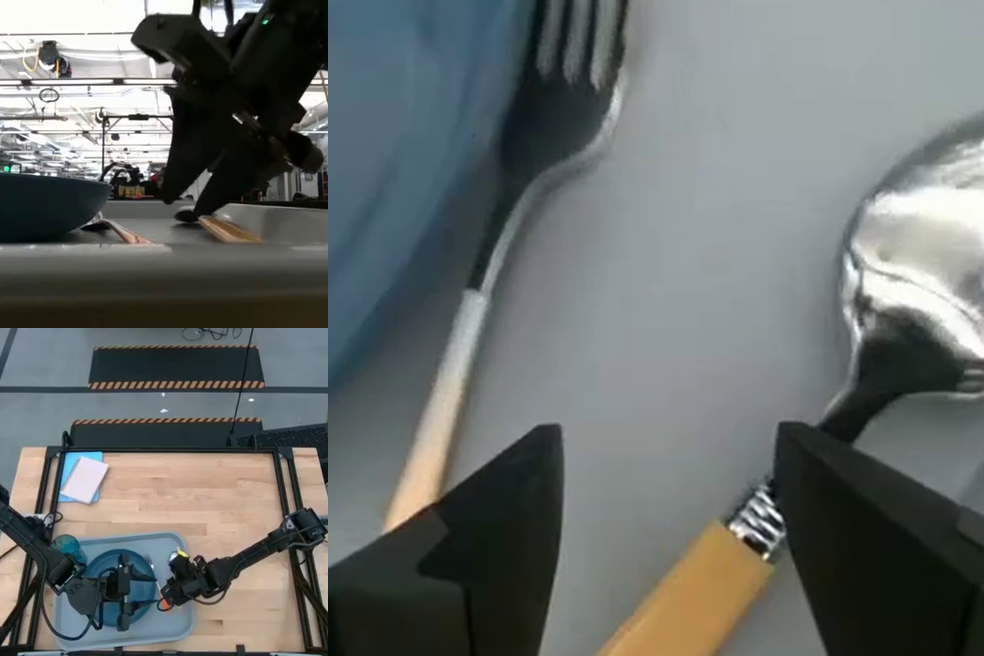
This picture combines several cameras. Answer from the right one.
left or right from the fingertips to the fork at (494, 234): left
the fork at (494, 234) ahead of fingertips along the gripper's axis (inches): 2.2
